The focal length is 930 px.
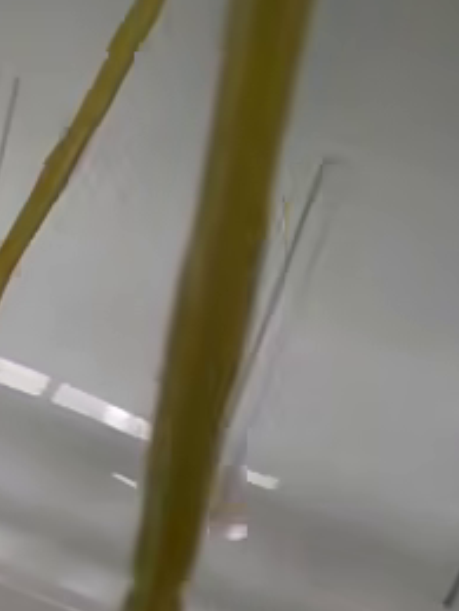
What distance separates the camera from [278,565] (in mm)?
184

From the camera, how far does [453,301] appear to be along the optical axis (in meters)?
0.17

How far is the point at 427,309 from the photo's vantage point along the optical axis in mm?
168

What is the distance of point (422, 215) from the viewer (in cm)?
16.3

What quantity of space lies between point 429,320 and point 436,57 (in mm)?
44

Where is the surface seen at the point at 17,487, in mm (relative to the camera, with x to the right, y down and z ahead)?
(-44, 38, 186)

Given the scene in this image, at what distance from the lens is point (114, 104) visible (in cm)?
16.8

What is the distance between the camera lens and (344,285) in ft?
0.55

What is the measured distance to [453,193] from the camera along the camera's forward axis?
162mm

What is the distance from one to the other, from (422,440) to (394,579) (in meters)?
0.03

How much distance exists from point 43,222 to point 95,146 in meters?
0.02

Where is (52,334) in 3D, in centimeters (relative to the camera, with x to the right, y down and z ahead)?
(-3.5, 0.6, 18.2)

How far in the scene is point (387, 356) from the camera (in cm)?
17.1
